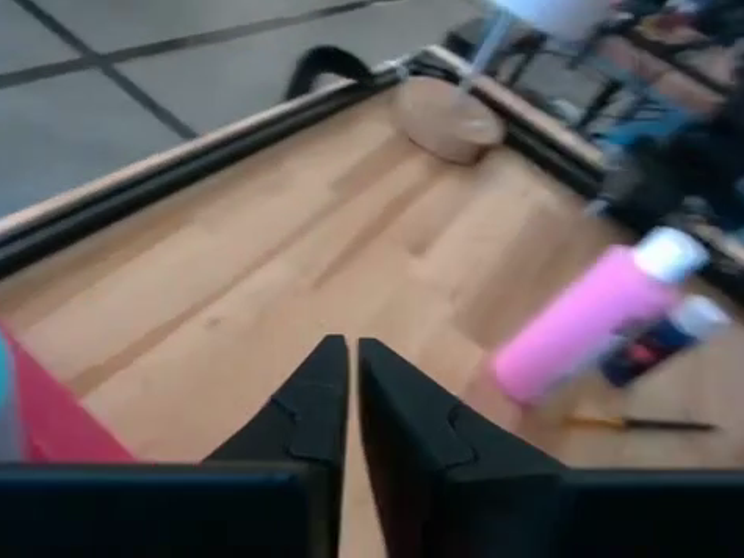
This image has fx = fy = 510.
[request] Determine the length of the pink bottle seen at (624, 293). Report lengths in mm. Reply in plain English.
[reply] From one end to the other, the pink bottle seen at (624, 293) is roughly 162 millimeters.
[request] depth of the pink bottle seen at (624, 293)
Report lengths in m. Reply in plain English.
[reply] The pink bottle seen at (624, 293) appears at a camera distance of 0.31 meters.
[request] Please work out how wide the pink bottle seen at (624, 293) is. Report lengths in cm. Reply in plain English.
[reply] Width-wise, the pink bottle seen at (624, 293) comes in at 5 centimeters.
